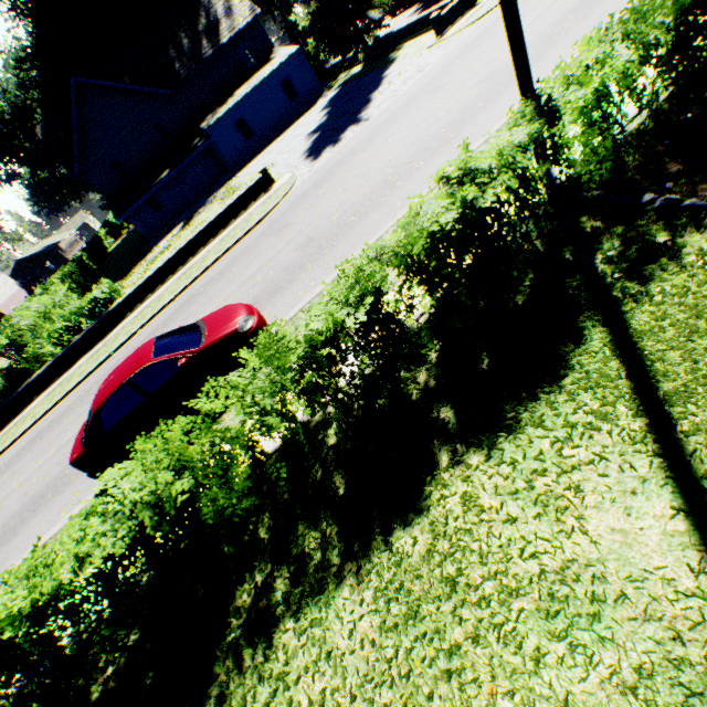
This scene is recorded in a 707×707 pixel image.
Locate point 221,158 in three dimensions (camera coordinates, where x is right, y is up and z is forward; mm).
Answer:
(-12102, 17874, 32406)

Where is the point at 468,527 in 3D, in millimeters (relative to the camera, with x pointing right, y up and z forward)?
(1172, -1767, 3590)

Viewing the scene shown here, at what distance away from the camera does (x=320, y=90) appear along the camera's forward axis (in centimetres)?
3039

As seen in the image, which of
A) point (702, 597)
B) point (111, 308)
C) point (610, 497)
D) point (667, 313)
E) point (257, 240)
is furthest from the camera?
point (111, 308)

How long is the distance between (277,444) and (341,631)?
2799 mm

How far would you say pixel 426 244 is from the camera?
4.60 metres

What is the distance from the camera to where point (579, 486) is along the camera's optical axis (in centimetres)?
330

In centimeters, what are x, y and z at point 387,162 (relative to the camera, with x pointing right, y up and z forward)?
(109, 618, 1146)

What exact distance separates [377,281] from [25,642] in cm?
595

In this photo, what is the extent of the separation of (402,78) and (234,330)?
1704 centimetres

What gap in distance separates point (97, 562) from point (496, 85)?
14.1m

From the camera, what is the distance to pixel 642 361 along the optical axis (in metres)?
3.67

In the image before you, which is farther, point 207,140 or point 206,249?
point 207,140

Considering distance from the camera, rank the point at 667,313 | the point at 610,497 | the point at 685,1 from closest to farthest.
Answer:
the point at 610,497
the point at 667,313
the point at 685,1

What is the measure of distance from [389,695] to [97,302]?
20.3 m

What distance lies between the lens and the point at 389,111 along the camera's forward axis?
15.2 meters

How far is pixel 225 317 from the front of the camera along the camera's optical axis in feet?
26.0

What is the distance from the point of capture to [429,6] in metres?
28.4

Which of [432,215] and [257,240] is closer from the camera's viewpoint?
[432,215]

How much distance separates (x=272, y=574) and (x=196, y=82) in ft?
128

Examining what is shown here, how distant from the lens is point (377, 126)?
48.3 feet

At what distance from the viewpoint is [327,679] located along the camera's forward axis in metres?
3.47
